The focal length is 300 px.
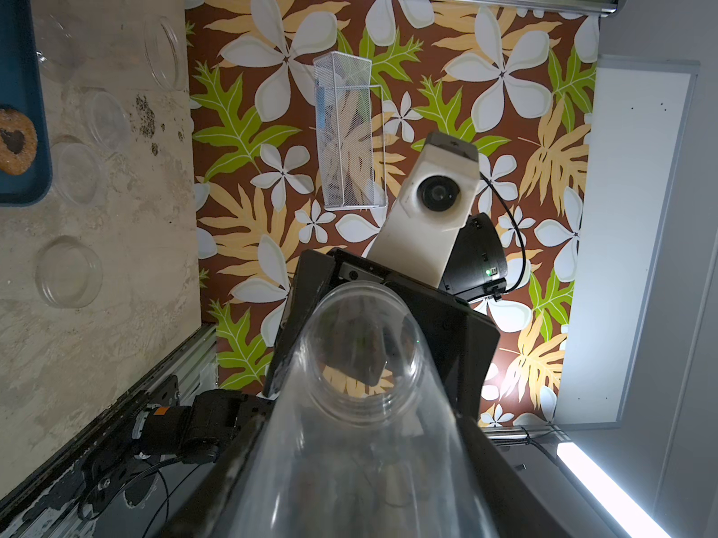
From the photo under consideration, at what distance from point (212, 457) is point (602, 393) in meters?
1.086

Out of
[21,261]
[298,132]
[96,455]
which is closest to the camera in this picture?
[21,261]

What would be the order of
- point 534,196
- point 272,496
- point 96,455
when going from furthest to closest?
point 534,196 > point 96,455 > point 272,496

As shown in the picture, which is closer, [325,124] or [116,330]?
[116,330]

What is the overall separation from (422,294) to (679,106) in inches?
42.13

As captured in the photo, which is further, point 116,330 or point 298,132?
point 298,132

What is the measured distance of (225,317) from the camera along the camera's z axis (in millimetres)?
752

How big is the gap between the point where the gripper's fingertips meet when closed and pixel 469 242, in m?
0.192

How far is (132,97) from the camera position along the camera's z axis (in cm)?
43.1

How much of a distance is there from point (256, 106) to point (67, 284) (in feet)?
1.678

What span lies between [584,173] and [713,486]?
66.47 inches

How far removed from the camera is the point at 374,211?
2.406ft

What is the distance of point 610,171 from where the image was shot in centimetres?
77.7

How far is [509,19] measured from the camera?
0.696m

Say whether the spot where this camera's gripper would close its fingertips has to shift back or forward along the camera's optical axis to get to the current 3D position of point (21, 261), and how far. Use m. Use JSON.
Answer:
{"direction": "forward", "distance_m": 0.187}

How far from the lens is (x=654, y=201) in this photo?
2.663 ft

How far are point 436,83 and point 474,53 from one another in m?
0.112

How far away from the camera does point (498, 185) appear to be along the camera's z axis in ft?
2.442

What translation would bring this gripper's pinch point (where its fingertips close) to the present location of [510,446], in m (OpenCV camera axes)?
(0.416, 0.407, 0.731)

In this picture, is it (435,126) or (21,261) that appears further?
(435,126)

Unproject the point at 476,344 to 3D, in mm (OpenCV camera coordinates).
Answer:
(62, 37, 158)

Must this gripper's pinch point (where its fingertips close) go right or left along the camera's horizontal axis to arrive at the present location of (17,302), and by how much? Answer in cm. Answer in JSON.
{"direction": "left", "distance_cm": 31.7}

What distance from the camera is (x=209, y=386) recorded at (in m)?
0.723

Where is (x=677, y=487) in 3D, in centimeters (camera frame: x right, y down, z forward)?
(161.7, 103.8, 152.0)

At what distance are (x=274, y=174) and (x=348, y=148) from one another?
0.182 m

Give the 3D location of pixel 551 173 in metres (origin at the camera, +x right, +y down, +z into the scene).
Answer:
(0.485, -0.226, 0.752)

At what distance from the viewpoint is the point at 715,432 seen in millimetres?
1364
